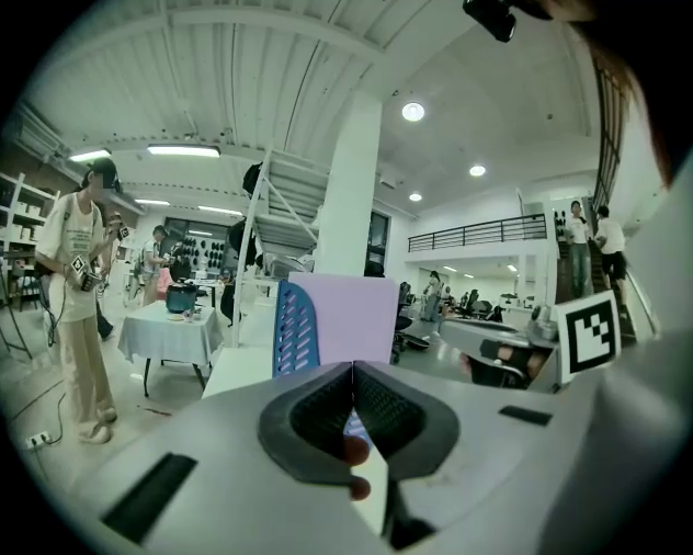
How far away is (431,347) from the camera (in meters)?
2.253

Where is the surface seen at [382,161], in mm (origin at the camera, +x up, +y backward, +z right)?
(4342, -5384, 1315)

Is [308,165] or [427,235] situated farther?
[427,235]

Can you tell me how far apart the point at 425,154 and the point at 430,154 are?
15.1 cm

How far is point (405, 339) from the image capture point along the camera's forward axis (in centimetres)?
220.8

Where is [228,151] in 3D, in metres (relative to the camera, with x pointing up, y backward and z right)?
(1.894, -1.832, -1.781)

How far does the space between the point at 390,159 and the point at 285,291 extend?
6.820 metres

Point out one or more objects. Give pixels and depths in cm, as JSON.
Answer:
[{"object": "folder", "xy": [353, 316], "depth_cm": 27.4}, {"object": "holder", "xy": [293, 331], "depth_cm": 32.4}]

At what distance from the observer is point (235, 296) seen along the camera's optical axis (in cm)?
87.9

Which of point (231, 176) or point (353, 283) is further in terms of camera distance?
point (231, 176)

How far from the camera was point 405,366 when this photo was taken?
1572 mm

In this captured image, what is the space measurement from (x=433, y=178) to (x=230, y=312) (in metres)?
7.538

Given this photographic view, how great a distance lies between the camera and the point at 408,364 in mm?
1627

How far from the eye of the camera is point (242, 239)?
2.933 ft

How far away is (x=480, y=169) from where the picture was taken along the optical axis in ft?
12.838

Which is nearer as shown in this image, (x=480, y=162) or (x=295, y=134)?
(x=295, y=134)

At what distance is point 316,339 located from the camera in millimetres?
299

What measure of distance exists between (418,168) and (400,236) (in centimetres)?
318.4
